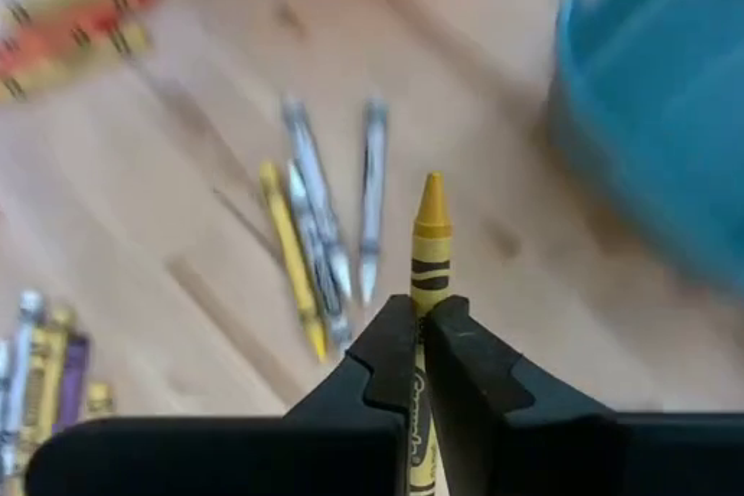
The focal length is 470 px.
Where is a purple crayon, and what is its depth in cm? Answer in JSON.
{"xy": [77, 351], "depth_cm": 22.8}
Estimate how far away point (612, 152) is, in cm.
13.6
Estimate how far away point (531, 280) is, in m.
0.209
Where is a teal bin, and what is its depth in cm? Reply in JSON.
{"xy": [698, 91], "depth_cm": 19.9}
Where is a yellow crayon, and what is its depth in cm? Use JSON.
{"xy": [268, 178], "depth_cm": 21.6}
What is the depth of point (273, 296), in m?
0.221
